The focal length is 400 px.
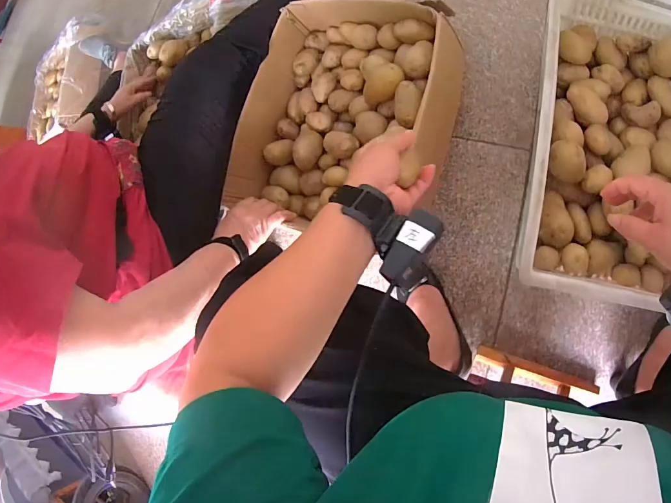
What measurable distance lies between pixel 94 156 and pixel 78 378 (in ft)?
0.95

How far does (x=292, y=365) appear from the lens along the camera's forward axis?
322mm

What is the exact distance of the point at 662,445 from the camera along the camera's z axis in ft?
0.62

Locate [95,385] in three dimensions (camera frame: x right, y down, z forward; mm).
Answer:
(-252, 124, 335)

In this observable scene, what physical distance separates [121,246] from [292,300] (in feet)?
0.97

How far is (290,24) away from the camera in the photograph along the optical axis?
0.66 meters

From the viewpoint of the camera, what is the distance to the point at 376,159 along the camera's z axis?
37.7 centimetres

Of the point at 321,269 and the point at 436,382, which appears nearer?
the point at 321,269

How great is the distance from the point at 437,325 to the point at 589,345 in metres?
0.29

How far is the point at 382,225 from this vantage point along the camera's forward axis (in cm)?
35.3

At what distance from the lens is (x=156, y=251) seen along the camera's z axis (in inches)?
19.29

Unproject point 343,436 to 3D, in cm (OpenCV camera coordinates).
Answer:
(0.3, 17.8, 35.6)

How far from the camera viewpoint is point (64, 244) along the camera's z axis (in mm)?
353

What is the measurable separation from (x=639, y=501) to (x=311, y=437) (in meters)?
0.29

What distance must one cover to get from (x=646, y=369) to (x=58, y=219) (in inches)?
33.32

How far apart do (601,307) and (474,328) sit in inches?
9.56

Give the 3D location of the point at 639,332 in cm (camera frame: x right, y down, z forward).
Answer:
(56.3, 14.0, 56.9)

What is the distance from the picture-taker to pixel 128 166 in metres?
0.52

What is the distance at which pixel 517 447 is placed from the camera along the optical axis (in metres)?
0.22
